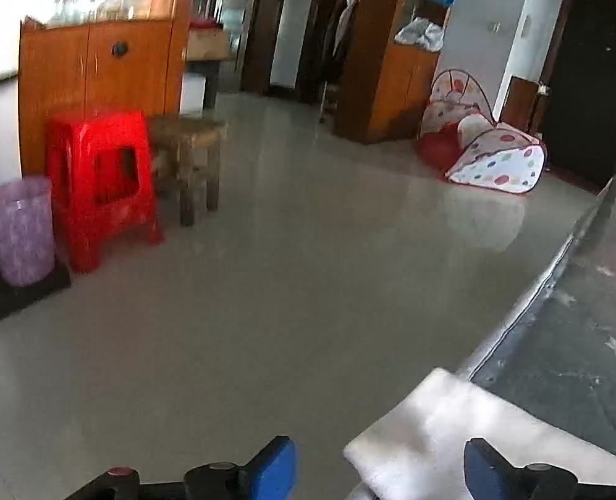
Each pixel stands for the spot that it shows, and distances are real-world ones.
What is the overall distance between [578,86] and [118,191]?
13.465 ft

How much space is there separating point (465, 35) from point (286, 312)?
3.102 m

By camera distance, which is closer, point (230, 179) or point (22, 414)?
point (22, 414)

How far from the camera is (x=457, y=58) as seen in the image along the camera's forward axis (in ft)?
11.314

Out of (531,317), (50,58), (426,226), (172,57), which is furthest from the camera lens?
(426,226)

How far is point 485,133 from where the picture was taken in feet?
9.338

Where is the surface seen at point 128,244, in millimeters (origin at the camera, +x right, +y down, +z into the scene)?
(-658, -42, 1594)

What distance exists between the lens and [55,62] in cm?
136.5

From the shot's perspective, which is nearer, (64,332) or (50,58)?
(64,332)

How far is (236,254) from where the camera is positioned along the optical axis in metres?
1.631

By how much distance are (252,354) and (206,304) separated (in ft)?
0.838

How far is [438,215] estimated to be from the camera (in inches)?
89.31

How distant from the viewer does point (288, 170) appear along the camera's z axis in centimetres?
249.5

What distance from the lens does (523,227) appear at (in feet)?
7.774

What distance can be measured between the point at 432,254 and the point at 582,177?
295.5 centimetres

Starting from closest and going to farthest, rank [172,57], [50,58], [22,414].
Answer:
[22,414]
[50,58]
[172,57]

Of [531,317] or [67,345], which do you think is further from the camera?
[67,345]

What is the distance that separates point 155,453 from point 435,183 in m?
2.300

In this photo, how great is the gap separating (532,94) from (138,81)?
129.09 inches

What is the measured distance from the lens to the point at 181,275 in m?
1.471

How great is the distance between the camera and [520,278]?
183.7 cm

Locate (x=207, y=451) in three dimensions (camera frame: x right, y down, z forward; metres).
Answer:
(-0.230, 0.423, 0.909)

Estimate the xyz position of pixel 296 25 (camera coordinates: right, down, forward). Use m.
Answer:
(-0.184, -2.246, 4.192)
